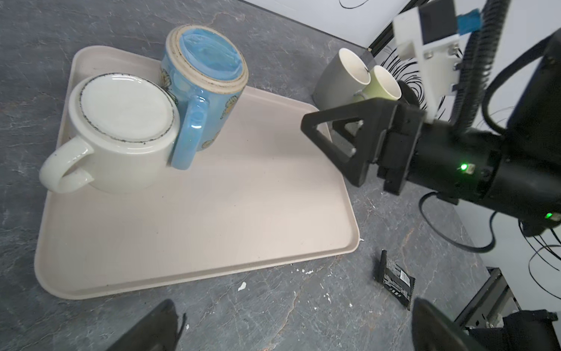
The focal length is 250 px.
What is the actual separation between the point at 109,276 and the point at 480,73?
1.087 ft

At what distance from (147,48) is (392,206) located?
50.5 centimetres

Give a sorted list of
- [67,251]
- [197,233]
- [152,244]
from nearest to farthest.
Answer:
[67,251] → [152,244] → [197,233]

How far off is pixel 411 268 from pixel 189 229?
1.310 ft

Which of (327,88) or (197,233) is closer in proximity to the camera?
(197,233)

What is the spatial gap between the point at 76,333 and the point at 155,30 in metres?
0.369

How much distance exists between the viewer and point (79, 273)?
0.229 meters

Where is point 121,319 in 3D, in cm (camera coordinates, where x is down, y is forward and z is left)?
(11.7, 23.2, 13.8)

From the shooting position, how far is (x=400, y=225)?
1.635ft

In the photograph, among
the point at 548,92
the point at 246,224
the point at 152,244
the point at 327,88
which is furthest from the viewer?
the point at 327,88

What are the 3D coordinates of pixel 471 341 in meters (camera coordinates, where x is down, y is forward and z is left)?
(0.043, 0.068, -0.054)

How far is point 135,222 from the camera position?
0.267 m

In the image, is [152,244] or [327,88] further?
[327,88]

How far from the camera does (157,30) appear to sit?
391 millimetres

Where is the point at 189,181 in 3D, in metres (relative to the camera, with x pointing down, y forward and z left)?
(0.006, 0.313, 0.109)

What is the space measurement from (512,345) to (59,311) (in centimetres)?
56.7

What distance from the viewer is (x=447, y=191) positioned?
19.8 cm

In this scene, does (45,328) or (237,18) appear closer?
(45,328)

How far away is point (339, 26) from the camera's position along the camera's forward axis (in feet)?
2.414

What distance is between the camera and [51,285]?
0.705ft

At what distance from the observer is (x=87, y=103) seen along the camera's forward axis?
211 mm

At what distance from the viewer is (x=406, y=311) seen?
0.407m

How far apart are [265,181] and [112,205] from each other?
0.596 ft
